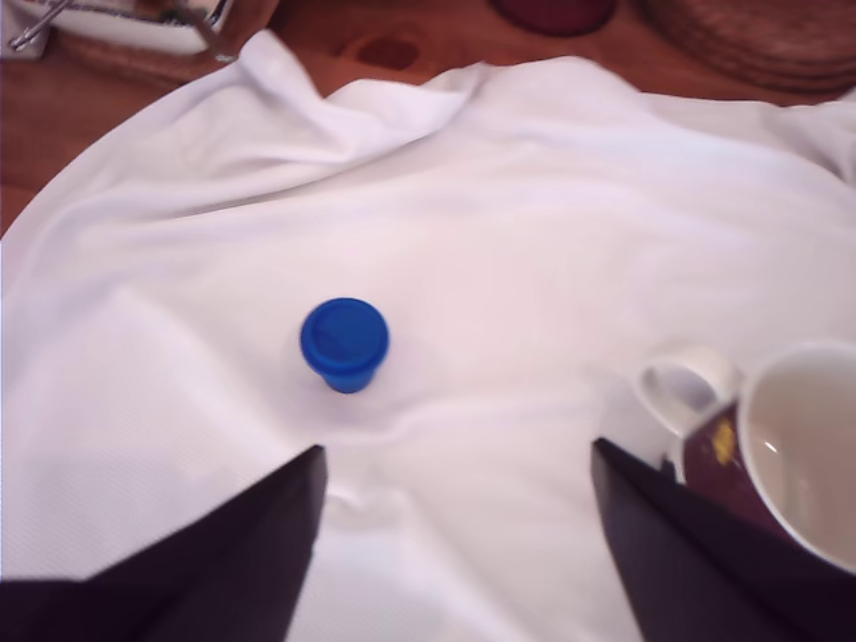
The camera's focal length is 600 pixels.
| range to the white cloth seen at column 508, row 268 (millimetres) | 333 |
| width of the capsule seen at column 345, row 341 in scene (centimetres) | 4 |
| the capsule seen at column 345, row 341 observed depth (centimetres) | 27 |
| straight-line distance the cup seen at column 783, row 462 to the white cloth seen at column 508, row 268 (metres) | 0.16 |
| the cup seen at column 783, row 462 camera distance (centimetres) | 28 |
